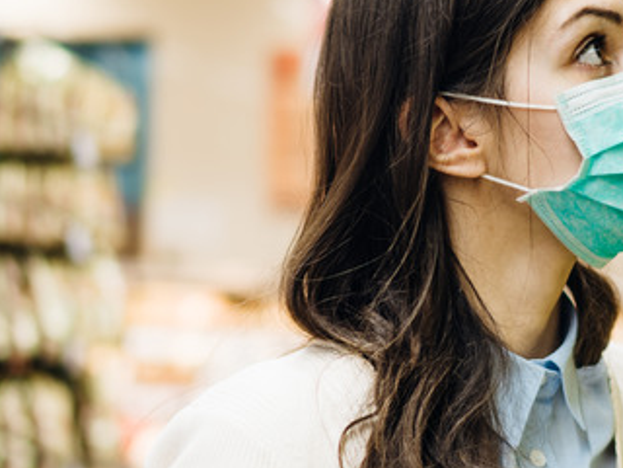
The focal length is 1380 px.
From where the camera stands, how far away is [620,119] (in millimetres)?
1414

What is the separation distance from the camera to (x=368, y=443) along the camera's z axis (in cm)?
124

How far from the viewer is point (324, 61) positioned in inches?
56.8

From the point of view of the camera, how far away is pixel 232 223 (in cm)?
909

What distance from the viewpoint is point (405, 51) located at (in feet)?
4.49

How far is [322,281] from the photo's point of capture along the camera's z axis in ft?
4.63

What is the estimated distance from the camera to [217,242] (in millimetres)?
9070

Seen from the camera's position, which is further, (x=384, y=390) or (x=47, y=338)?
(x=47, y=338)

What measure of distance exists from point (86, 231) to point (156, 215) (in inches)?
171

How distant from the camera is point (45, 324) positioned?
451 cm

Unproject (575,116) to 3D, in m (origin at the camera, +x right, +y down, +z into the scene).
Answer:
(0.27, -0.12, 1.39)

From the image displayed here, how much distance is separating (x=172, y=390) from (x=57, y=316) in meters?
2.02

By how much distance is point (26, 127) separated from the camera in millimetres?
4552

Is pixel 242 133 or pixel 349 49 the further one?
pixel 242 133

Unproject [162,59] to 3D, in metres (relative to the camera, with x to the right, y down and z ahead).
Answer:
(-0.94, -1.11, 9.22)

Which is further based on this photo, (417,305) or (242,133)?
(242,133)

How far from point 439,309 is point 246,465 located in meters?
0.27

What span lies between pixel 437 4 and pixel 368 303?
0.30m

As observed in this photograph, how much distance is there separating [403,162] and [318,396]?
0.25 meters

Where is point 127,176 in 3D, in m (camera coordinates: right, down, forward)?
(-1.17, -0.36, 9.25)

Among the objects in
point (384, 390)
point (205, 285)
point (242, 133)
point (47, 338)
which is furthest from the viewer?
point (242, 133)

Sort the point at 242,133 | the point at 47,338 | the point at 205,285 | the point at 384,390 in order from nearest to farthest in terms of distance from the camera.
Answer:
the point at 384,390, the point at 47,338, the point at 205,285, the point at 242,133

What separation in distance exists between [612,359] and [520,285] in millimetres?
235
